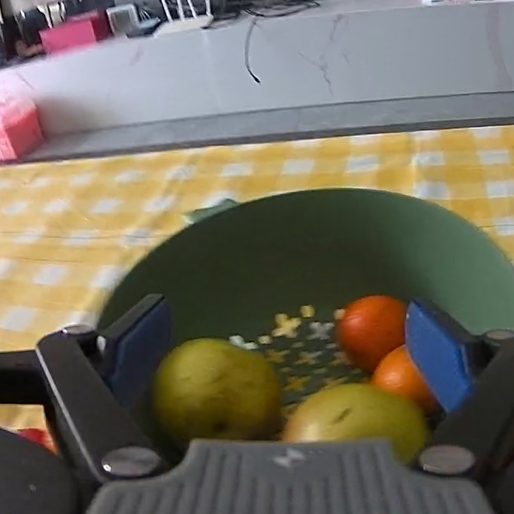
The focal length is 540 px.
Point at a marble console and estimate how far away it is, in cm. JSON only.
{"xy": [388, 46], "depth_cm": 164.2}
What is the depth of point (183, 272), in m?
0.29
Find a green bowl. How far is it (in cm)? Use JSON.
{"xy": [248, 264], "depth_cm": 31.3}
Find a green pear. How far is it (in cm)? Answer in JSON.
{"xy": [216, 390], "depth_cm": 22.0}
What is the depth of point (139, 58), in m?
1.79
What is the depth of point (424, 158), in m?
0.50
